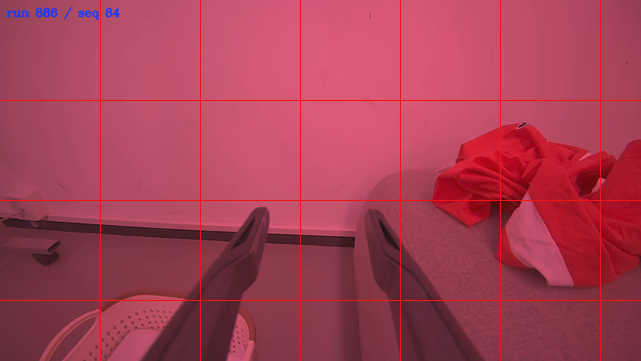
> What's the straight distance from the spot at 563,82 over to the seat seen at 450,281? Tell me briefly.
Straight line: 55.9 centimeters.
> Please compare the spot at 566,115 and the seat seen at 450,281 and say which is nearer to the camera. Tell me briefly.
Looks like the seat seen at 450,281.
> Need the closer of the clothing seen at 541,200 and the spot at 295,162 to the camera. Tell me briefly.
The nearer one is the clothing seen at 541,200.
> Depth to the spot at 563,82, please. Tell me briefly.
48.5 centimeters.
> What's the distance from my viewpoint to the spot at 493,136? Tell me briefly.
Close to 38.3 centimeters.
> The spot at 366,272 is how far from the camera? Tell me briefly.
Roughly 39.6 centimeters.
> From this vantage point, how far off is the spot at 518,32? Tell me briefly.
I'd estimate 44.7 centimeters.
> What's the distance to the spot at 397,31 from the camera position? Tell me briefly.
Somewhere near 46.5 centimeters.
